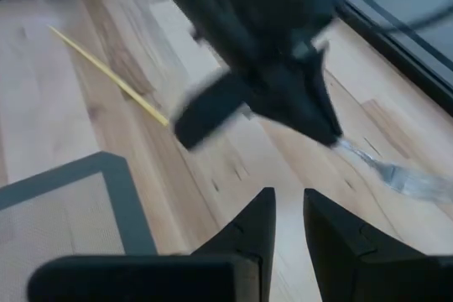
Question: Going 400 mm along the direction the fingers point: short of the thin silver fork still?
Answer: Nope.

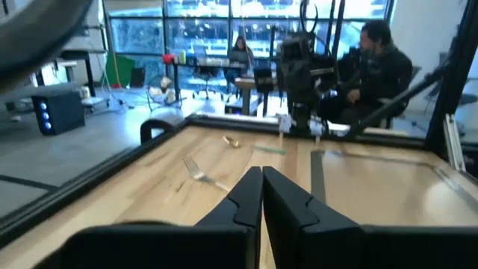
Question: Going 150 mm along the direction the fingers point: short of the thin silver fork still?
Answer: Yep.

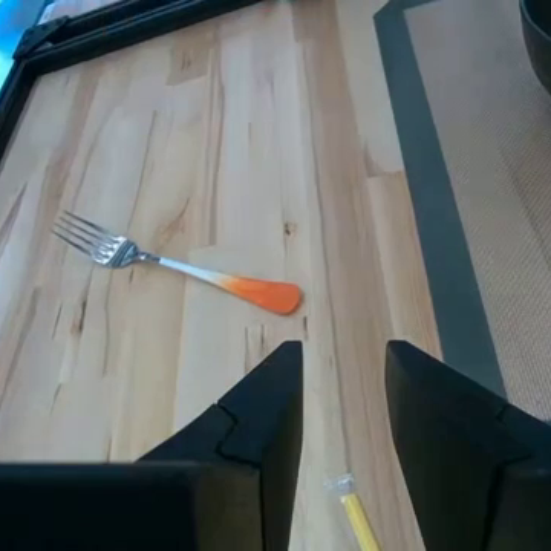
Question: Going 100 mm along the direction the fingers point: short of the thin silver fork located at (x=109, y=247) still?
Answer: Yep.

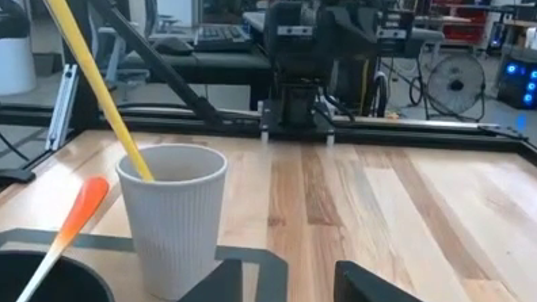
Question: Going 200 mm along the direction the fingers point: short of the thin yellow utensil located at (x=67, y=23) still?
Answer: Nope.

